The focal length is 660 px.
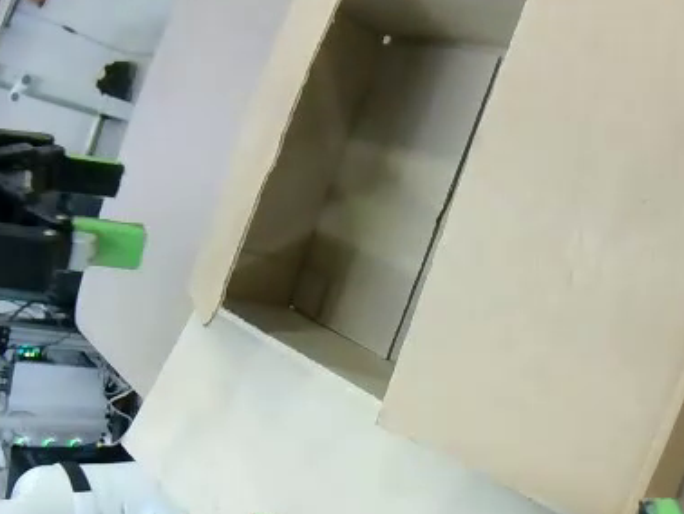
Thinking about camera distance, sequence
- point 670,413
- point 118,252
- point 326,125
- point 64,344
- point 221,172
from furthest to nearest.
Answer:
point 64,344 > point 221,172 > point 326,125 > point 118,252 > point 670,413

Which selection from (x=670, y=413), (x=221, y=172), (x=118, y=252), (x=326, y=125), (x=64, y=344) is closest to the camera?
(x=670, y=413)

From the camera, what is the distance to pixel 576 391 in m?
0.255

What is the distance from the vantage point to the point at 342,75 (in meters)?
0.527

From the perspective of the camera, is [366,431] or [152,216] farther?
[152,216]

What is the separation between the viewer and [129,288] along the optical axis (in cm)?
76.9

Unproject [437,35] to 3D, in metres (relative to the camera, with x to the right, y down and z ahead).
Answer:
(0.071, -0.177, 0.497)

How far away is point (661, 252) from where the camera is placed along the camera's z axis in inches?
9.75

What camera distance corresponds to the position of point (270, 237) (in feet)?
1.721

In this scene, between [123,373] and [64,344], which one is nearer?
[123,373]

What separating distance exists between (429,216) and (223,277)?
0.173 m

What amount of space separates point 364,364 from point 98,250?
0.647ft

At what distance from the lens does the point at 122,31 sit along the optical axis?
3174 mm

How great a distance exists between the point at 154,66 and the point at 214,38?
14.2 cm

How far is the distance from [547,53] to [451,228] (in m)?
0.092

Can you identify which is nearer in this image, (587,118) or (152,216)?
(587,118)

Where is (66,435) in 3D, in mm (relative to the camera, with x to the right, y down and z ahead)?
(-970, 582, 2071)

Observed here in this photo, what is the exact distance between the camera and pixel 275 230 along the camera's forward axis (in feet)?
1.730

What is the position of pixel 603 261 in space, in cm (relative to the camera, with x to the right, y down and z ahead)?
(10.8, 0.0, 25.7)

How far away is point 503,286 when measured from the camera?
0.896 feet

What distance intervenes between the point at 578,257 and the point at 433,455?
128 mm

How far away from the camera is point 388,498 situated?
12.75 inches

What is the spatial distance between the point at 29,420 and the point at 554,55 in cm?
215.3
